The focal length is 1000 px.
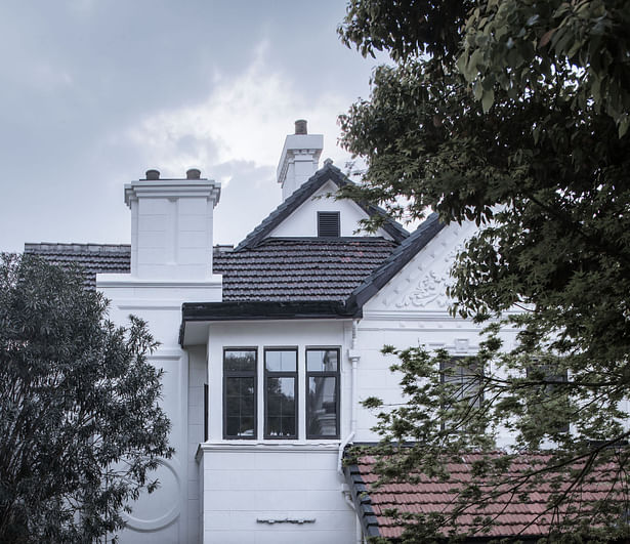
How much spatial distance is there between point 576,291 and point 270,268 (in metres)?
11.6

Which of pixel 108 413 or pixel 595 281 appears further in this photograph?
pixel 108 413

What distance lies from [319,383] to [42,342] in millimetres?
4733

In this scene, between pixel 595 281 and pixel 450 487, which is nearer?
pixel 595 281

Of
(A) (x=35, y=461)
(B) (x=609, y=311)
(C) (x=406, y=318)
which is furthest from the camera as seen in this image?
(C) (x=406, y=318)

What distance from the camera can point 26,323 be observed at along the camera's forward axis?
14.7m

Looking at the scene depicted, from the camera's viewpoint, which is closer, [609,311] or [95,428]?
[609,311]

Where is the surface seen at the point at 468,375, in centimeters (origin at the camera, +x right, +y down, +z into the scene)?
(145, 98, 948)

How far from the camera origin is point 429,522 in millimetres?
9305

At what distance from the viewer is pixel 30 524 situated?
14.1 metres

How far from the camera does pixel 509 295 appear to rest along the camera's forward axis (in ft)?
30.0

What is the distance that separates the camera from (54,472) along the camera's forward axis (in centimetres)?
1468

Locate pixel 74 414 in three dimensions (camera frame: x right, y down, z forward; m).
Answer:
(-3.79, 2.24, 15.81)

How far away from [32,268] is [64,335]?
44.3 inches

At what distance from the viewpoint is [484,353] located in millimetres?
9781

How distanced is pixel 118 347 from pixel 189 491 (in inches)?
153

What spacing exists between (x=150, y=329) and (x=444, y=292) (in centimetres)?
544

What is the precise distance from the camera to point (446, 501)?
1515 cm

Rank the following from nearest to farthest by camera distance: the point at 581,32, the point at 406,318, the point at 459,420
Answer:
the point at 581,32
the point at 459,420
the point at 406,318

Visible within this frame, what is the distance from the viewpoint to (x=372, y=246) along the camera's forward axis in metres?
20.5

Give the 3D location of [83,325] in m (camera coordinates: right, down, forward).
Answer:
(-3.56, 0.82, 15.41)

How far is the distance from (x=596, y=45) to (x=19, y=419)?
1180cm

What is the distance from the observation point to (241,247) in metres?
20.0
